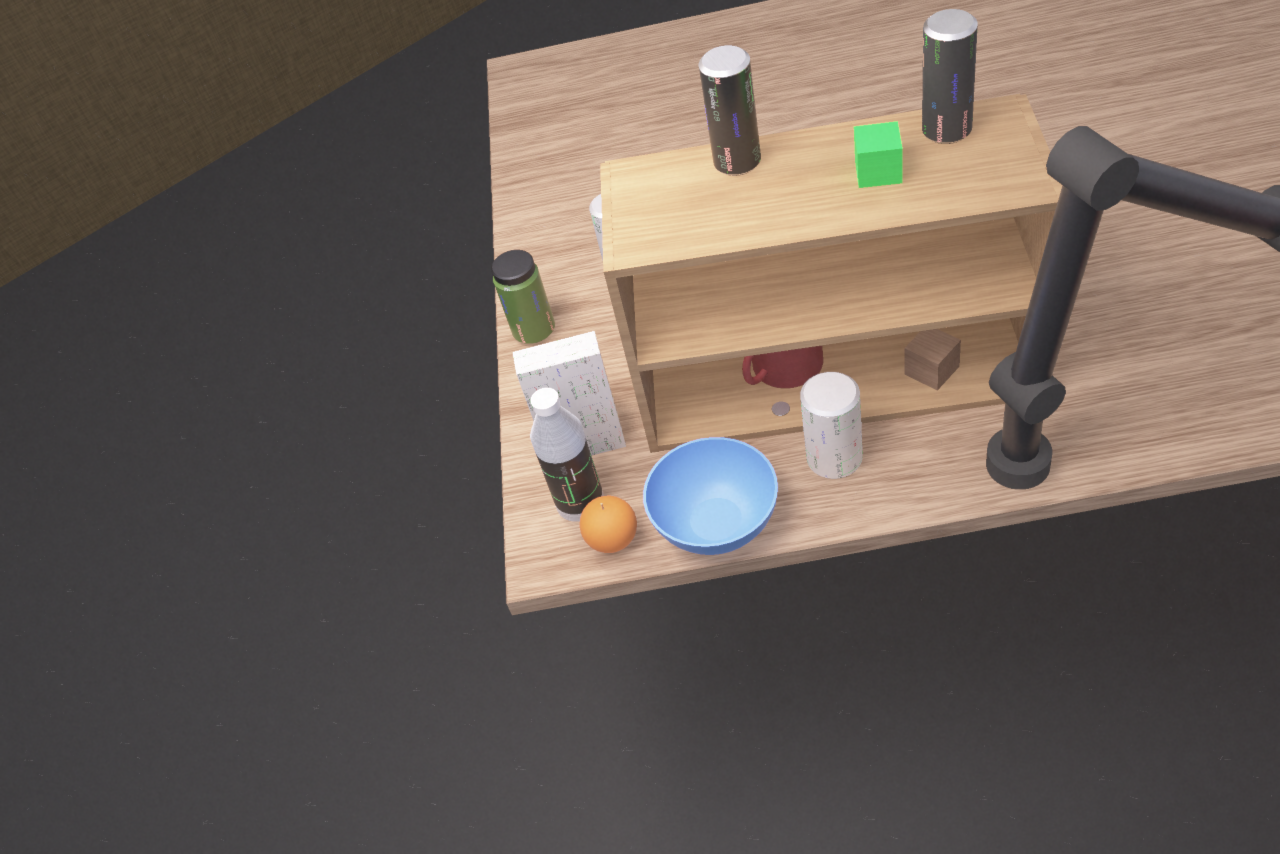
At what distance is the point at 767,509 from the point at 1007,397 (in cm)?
29.0

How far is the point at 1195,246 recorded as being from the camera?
1.555m

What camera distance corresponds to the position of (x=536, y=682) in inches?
88.02

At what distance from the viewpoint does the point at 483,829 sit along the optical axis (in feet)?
6.792

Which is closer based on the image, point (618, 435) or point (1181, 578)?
point (618, 435)

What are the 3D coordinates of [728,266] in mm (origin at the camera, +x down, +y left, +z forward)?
(-193, -106, 1447)

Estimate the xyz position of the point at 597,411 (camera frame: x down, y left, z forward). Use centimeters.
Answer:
(-1.9, 5.1, 144.2)

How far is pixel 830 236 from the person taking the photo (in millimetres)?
1234

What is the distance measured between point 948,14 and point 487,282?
6.191 ft

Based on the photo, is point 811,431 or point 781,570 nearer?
point 811,431

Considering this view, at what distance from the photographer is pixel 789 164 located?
1318mm

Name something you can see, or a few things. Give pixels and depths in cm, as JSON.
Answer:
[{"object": "cube", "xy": [878, 154], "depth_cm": 124.0}, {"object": "jar", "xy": [522, 296], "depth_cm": 157.2}]

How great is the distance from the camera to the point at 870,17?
6.577 ft

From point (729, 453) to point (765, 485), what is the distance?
6.0 centimetres

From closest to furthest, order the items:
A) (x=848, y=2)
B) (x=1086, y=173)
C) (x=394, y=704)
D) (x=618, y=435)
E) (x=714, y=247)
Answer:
(x=1086, y=173) < (x=714, y=247) < (x=618, y=435) < (x=848, y=2) < (x=394, y=704)

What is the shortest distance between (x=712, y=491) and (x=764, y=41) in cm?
93.6

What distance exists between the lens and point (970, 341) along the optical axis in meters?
1.502

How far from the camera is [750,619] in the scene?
224.5cm
